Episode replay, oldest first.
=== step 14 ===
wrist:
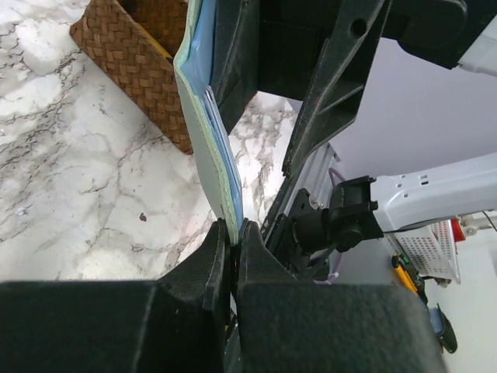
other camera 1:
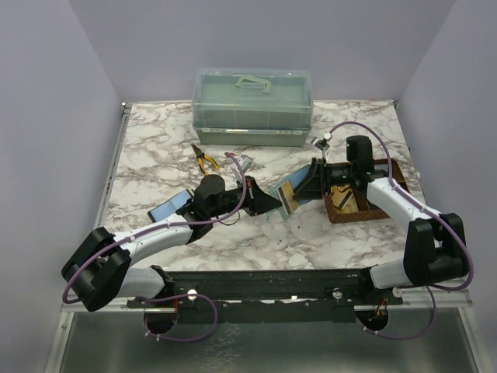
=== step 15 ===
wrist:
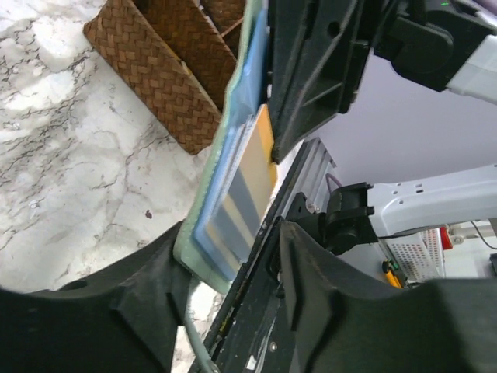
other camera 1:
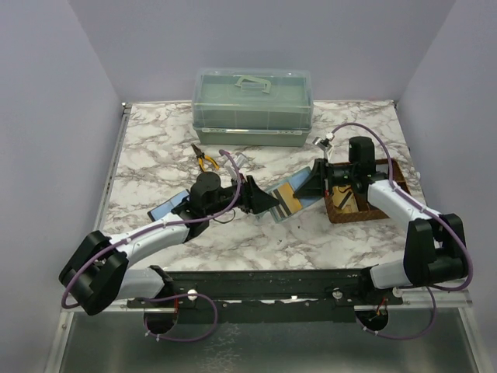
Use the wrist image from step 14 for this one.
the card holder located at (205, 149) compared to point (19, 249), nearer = The card holder located at (205, 149).
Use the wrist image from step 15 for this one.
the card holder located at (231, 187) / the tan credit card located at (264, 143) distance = 4 cm.
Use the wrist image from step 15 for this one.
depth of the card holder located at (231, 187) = 14 cm.
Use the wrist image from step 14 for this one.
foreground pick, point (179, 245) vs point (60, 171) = Point (60, 171).
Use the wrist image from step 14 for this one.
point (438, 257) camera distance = 85 cm.
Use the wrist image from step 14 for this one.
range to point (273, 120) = 59 cm.
